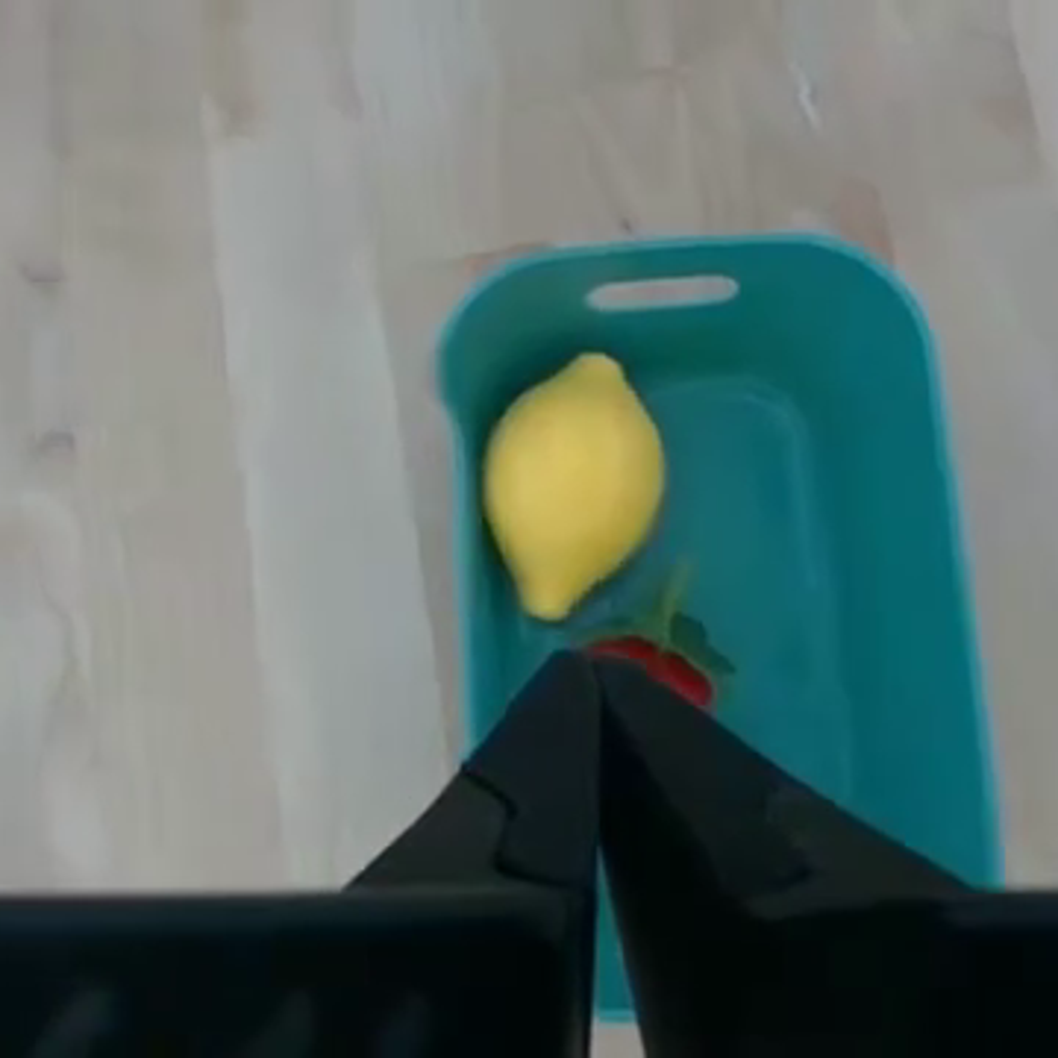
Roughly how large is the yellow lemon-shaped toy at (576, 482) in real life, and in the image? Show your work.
Actual size ≈ 4.5 cm
Edge pixels: (497, 537), (655, 429)
Size in pixels = √((655 − 497)² + (537 − 429)²) = 191 px
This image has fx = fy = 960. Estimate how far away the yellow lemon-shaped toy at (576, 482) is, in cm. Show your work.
Distance from the camera = focal length × actual size / size in pixels = 960 × 4.5 / 191 = 22.6 cm
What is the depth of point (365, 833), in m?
0.243
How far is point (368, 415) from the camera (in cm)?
26.1
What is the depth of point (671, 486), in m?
0.247
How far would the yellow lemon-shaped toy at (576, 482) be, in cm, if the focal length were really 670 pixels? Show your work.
Distance from the camera = focal length × actual size / size in pixels = 670 × 4.5 / 191 = 15.8 cm
